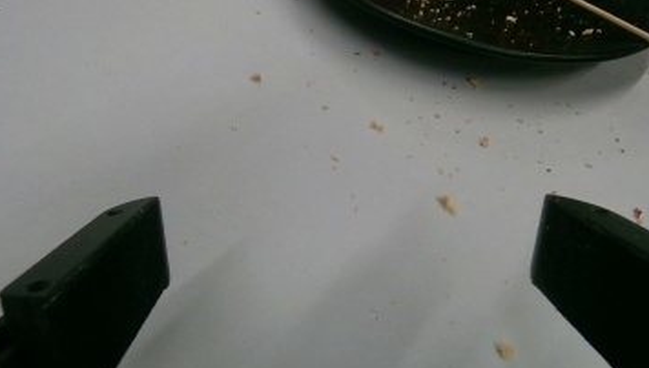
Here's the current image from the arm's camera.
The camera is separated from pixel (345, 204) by 13.5 centimeters.
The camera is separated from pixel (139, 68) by 15.9 centimeters.
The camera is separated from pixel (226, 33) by 17.9 centimeters.
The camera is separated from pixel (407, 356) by 10.9 centimeters.
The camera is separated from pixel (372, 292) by 11.8 centimeters.
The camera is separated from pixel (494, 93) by 17.9 centimeters.
